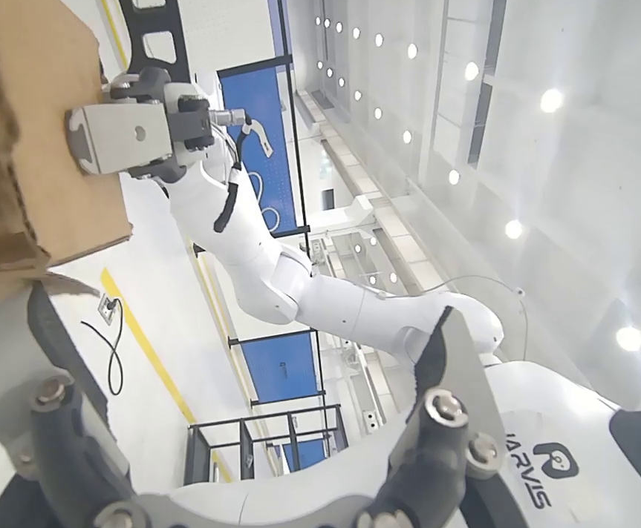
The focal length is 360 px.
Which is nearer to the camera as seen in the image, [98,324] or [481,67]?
[98,324]

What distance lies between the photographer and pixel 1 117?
2.53 inches

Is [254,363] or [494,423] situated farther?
[254,363]

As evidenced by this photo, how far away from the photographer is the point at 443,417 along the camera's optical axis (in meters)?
0.082

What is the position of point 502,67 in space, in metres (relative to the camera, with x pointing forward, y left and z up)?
(4.674, -2.141, 2.323)

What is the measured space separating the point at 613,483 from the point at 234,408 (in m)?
4.169

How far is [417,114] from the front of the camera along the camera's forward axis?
6.273 meters

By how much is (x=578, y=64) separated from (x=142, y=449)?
5.053 metres

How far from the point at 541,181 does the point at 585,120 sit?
0.770 m

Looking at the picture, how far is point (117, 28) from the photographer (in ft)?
7.578

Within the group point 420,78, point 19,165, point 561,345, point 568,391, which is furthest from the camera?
point 420,78

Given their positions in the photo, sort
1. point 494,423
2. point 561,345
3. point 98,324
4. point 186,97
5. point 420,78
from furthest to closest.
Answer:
point 420,78 → point 561,345 → point 98,324 → point 186,97 → point 494,423

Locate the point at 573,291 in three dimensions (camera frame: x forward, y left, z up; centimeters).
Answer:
(448.9, -288.9, -31.9)

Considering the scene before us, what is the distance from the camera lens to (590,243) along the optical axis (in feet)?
13.831

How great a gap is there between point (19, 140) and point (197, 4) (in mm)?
2955

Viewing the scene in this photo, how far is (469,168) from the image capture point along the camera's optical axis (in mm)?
5536

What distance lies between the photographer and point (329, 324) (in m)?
0.545

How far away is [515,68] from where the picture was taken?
4520 millimetres

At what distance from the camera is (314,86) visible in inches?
319.63

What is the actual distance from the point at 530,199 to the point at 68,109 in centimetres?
537.0

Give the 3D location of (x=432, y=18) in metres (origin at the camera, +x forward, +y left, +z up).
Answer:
(5.443, -1.564, 3.459)

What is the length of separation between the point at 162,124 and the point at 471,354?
0.135 m
